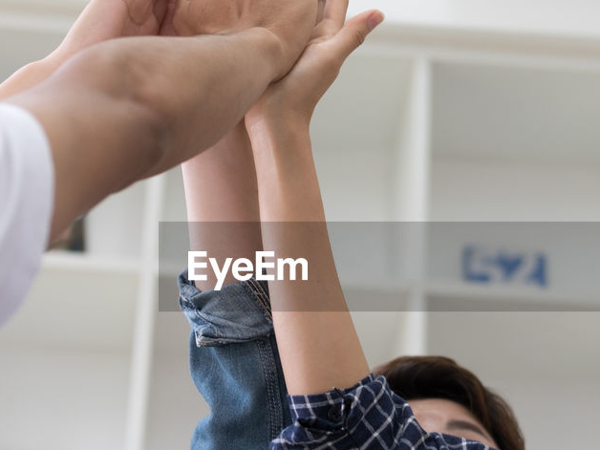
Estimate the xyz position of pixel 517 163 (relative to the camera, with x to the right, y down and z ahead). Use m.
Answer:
(0.50, -0.14, 2.81)

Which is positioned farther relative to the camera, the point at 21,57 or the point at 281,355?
the point at 21,57

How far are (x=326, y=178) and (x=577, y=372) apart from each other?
2.29 ft

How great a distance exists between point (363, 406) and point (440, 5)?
1566 mm

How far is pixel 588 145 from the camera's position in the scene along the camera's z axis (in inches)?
107

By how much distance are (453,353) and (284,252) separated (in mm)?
1474

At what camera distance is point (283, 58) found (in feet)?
3.62

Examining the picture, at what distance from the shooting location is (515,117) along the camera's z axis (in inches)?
104

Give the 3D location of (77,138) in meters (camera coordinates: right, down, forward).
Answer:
(-0.11, -0.04, 0.62)

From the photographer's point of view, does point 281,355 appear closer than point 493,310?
Yes

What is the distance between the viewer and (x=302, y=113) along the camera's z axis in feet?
3.71

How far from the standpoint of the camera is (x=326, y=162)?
2793 mm

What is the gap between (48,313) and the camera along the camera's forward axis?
241 centimetres

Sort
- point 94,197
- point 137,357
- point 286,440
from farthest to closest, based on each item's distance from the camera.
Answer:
point 137,357
point 286,440
point 94,197

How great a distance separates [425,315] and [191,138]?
1672mm

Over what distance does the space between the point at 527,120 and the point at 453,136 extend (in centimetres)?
17

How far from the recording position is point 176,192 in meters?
2.72

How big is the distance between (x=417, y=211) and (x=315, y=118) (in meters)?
0.44

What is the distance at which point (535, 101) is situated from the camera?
259 cm

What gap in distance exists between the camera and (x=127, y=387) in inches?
101

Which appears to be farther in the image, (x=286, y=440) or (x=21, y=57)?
(x=21, y=57)

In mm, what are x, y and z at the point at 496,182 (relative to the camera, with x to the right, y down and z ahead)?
(445, -95, 2784)

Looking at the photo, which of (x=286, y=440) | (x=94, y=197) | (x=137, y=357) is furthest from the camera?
(x=137, y=357)
